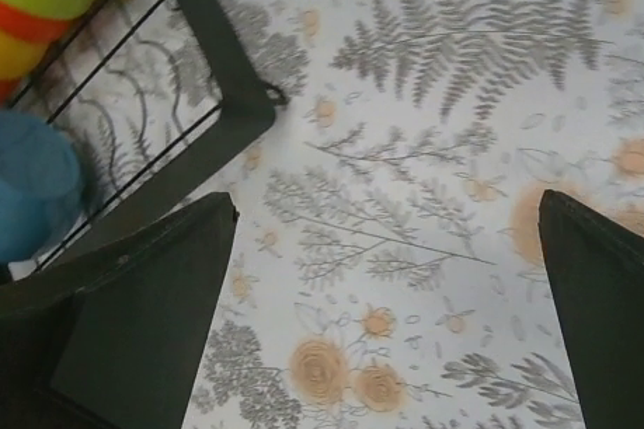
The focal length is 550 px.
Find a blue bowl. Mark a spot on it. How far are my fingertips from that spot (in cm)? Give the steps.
Where the fingertips would meet: at (385, 204), depth ≈ 14.9 cm
Blue bowl: at (4, 184), depth ≈ 34.1 cm
Ahead = object depth - fingertip depth = 34.1 - 14.9 = 19.2 cm
Right of the fingertips ≈ -24.0 cm
Down from the fingertips ≈ 1.3 cm
Distance = sqrt(ahead^2 + right^2 + down^2) = sqrt(19.2^2 + (-24.0)^2 + 1.3^2) = 30.8 cm
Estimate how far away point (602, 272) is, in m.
0.104
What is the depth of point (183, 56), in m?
0.398
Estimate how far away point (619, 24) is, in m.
0.279
